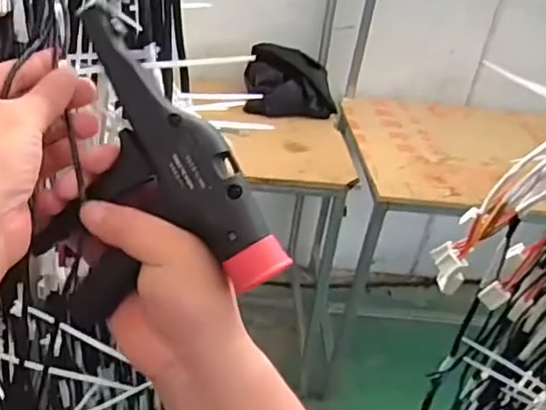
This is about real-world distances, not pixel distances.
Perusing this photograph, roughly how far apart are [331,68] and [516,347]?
117.7cm

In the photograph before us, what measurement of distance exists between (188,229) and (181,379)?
0.292 feet

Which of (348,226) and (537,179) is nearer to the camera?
(537,179)

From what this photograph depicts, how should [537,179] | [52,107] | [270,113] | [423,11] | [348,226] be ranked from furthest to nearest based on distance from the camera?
[423,11]
[270,113]
[348,226]
[537,179]
[52,107]

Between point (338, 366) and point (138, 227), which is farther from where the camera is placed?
point (338, 366)

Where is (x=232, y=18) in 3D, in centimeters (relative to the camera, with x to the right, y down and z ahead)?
(-12.4, -56.3, 171.9)

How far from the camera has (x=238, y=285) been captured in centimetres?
32.5

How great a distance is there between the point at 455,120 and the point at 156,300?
154.3 centimetres

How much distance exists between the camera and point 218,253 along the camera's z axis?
1.070 feet

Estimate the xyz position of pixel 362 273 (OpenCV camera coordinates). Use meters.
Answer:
(0.211, 0.165, 1.438)

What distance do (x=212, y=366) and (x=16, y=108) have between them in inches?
7.19

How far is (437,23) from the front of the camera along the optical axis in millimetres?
1832

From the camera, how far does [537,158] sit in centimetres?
59.4

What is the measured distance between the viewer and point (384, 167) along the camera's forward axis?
1.415 m

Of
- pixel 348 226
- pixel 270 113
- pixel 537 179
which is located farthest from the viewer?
pixel 270 113

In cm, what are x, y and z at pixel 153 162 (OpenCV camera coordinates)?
(-7.0, -2.5, 32.9)

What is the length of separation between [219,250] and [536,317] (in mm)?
465

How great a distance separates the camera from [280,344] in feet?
5.958

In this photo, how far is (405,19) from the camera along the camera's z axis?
6.335 feet

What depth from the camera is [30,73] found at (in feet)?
1.119

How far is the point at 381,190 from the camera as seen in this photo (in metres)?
1.357

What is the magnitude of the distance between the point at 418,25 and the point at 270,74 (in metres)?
0.604

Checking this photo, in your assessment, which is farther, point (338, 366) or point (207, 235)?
point (338, 366)
